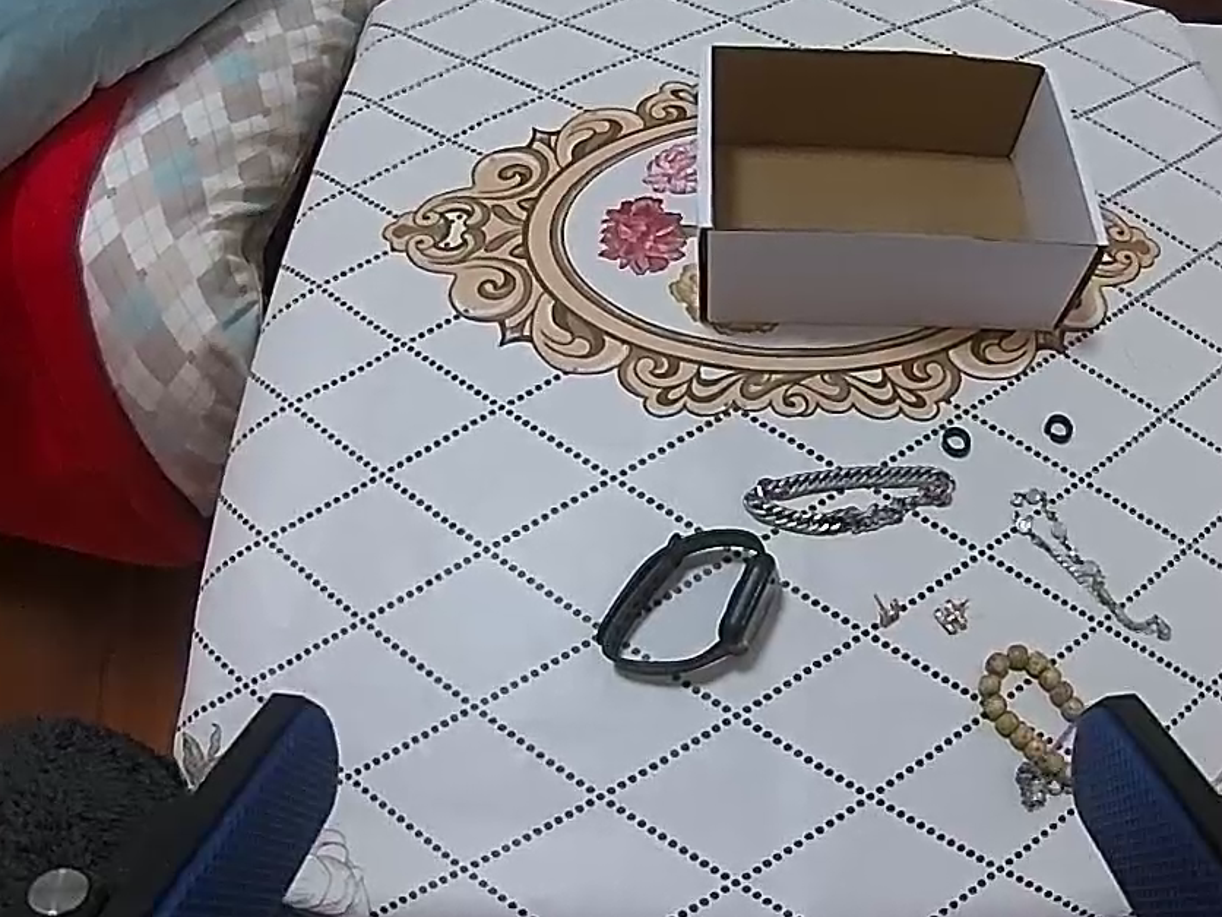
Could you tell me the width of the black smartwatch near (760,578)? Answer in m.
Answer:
0.054m
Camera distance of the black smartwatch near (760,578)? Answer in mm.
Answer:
358mm
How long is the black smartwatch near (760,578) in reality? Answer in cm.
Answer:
8.0cm
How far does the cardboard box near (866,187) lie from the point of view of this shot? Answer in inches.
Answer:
17.9in
